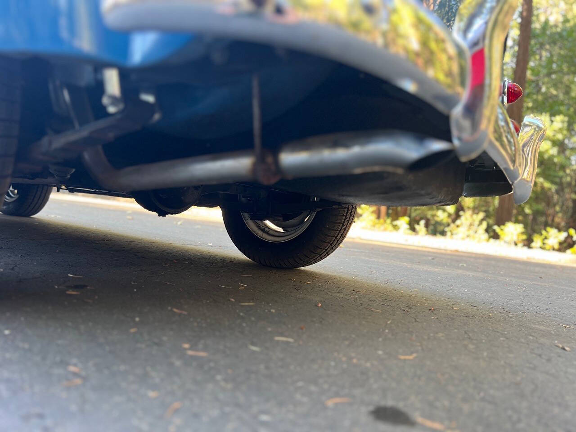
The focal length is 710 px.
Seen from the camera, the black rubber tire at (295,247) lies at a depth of 2941 millimeters.
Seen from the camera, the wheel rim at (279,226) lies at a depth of 3092 millimeters.
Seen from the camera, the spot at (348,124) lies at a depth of 2099 millimeters.
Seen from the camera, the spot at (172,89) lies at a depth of 1977 millimeters.
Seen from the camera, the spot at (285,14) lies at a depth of 1643 millimeters.
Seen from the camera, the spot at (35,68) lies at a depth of 2055 millimeters.
